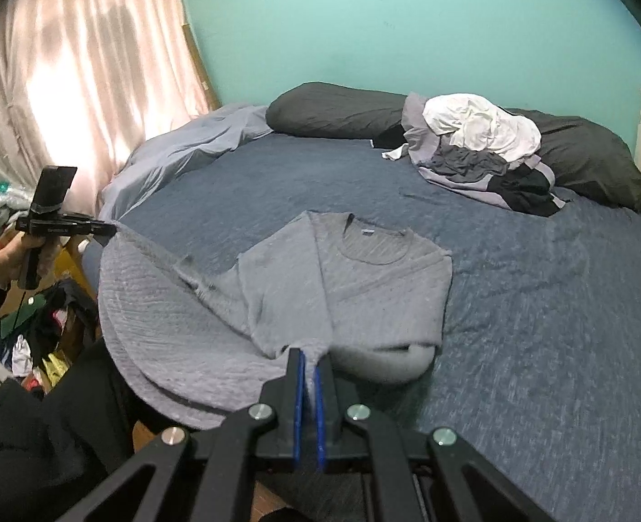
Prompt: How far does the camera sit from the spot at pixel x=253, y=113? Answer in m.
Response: The camera is 1.408 m from the spot at pixel x=253, y=113.

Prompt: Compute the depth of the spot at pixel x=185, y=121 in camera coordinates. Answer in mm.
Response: Roughly 1718 mm from the viewpoint.

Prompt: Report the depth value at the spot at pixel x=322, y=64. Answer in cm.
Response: It's 126.5 cm away.

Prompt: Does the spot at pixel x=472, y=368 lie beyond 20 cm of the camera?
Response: yes

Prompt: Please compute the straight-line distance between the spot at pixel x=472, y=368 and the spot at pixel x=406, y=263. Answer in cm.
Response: Approximately 23.8 cm.

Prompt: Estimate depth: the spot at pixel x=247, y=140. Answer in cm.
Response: Maybe 135.5 cm.

